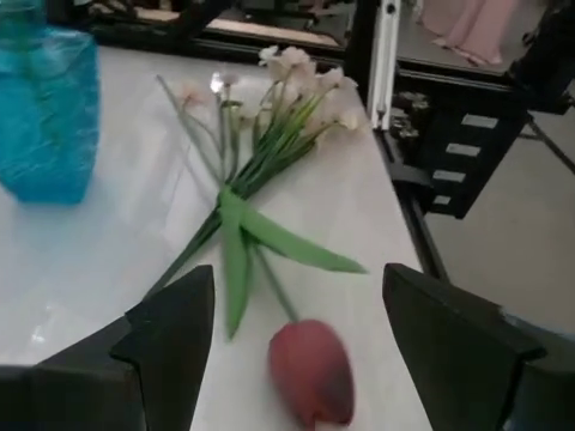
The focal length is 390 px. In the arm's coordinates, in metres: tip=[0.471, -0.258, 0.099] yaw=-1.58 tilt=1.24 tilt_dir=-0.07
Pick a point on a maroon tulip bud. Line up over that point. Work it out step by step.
Maroon tulip bud: pixel (312, 371)
Where the gripper would land: (246, 428)
Gap right in the image ≈ 0.022 m
Gap up in the image ≈ 0.010 m
Image right, in the arm's axes = (cos(yaw), sin(yaw)) = (cos(-1.58), sin(-1.58)) = (-0.009, -1.000)
Image up, in the arm's axes = (-sin(yaw), cos(yaw)) = (1.000, -0.009)
Move = gap right * image right + gap up * image up = 0.022 * (-0.009, -1.000) + 0.010 * (1.000, -0.009) = (0.010, -0.022) m
Goal = tip + move = (0.471, -0.258) + (0.010, -0.022) = (0.481, -0.280) m
Length of the move = sqrt(0.010^2 + (-0.022)^2) = 0.024 m
Lined up to begin with (within 0.02 m)? 0.024 >= 0.02, so no
